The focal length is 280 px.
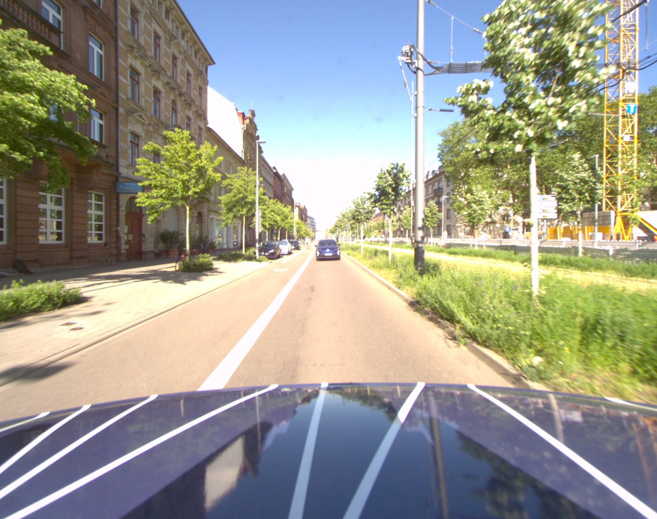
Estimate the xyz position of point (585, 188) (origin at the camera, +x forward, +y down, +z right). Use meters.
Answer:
(14.23, -3.55, 12.87)

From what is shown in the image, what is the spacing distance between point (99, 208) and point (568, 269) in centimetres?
2363

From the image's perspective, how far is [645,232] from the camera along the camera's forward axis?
34.7m

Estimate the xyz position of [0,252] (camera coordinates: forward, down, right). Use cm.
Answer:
(1018, -26, -1192)

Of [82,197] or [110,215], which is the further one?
[110,215]

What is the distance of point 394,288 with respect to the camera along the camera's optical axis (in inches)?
340

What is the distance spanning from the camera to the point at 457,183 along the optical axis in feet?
149

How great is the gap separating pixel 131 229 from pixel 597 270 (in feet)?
79.0

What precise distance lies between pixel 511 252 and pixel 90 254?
1034 inches

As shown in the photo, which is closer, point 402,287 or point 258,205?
point 402,287

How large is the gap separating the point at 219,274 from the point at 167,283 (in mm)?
3040

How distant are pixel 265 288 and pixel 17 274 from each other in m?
8.76

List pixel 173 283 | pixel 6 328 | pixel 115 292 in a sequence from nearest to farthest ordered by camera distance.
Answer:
pixel 6 328, pixel 115 292, pixel 173 283

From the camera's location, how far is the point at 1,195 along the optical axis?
10.1 meters

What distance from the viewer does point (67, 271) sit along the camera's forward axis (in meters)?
12.3

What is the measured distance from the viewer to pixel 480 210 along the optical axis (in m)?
23.7

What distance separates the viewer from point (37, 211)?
11.2m

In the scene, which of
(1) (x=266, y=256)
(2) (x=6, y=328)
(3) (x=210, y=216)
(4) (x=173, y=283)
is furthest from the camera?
(3) (x=210, y=216)

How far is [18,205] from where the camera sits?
10.4 meters

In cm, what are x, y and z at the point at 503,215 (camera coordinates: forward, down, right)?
(5259, -820, 3236)

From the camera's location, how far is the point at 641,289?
9.33 meters

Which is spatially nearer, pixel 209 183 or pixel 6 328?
pixel 6 328

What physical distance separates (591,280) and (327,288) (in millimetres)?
9943
